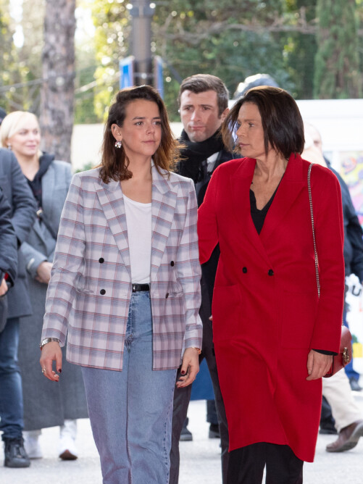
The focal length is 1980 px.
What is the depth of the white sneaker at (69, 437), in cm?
1455.8
